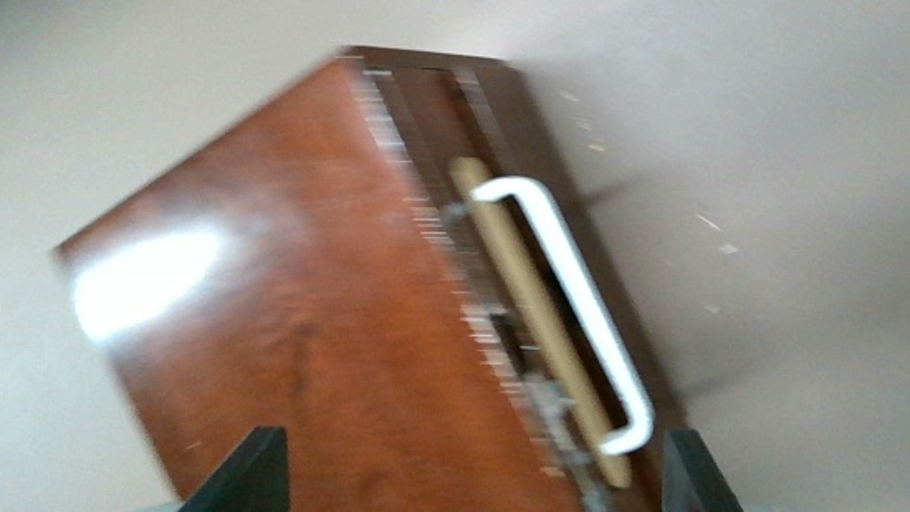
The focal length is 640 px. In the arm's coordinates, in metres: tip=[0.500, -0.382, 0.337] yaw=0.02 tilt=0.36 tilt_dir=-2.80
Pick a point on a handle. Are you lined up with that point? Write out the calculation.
Handle: at (530, 193)
Going straight down, the gripper lands at: (657, 194)
Offset right in the picture ≈ -0.048 m
Offset up in the picture ≈ 0.029 m
Picture right, in the arm's axes = (cos(yaw), sin(yaw)) = (cos(0.02), sin(0.02)) = (1.000, 0.020)
Picture up, in the arm's axes = (-sin(yaw), cos(yaw)) = (-0.020, 1.000)
Move = offset right × picture right + offset up × picture up = -0.048 × (1.000, 0.020) + 0.029 × (-0.020, 1.000) = (-0.049, 0.028) m
New position = tip + move = (0.500, -0.382) + (-0.049, 0.028) = (0.451, -0.354) m
Length of the move = √((-0.049)² + 0.028²) = 0.056 m
Lined up (within 0.02 m)? 0.056 ≥ 0.02, so no
